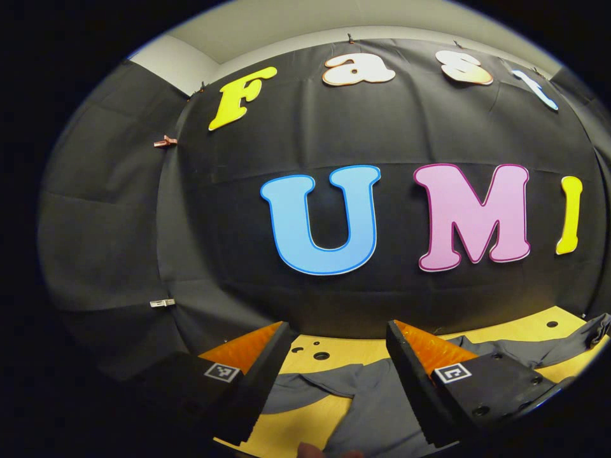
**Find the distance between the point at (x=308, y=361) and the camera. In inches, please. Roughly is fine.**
approximately 21in

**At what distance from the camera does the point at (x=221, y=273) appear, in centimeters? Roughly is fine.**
approximately 70cm

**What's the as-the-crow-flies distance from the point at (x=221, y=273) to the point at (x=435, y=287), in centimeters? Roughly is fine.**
approximately 71cm

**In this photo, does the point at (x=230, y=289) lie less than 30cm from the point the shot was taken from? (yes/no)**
no

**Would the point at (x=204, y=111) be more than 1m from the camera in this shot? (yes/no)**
no

